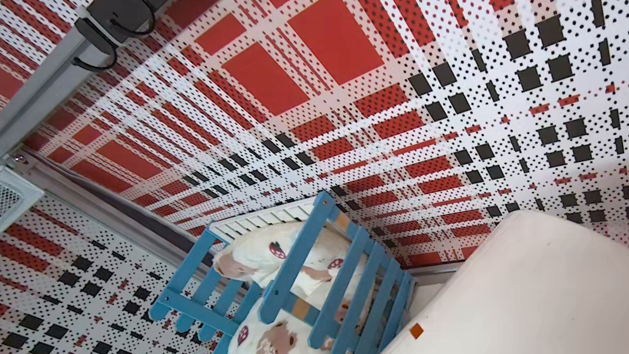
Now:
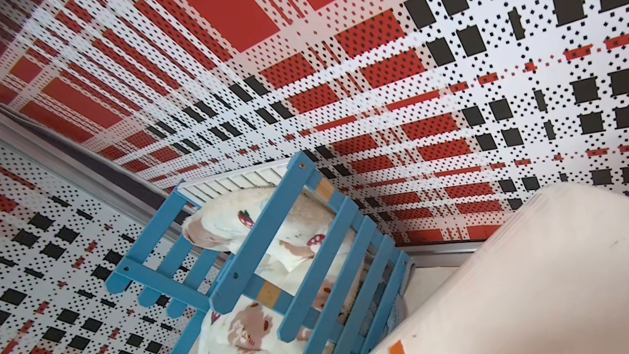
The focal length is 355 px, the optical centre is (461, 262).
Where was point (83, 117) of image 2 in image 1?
[127, 170]
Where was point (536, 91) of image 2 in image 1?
[511, 137]
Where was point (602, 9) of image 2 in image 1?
[553, 80]
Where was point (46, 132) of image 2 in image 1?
[91, 185]
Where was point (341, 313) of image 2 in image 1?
[357, 325]
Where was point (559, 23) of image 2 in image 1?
[524, 90]
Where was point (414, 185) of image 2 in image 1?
[415, 214]
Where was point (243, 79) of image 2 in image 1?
[275, 136]
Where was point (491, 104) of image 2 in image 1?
[477, 147]
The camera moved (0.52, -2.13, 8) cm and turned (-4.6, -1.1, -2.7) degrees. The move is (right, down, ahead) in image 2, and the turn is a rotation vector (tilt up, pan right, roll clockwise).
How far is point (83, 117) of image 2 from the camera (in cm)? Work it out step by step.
In image 1: (127, 170)
Lens distortion: small, but non-square pixels can throw off triangulation
Depth ≈ 51.8 cm
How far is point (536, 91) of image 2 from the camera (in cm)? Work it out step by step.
In image 1: (511, 137)
Lens distortion: small, but non-square pixels can throw off triangulation
Depth ≈ 31.8 cm
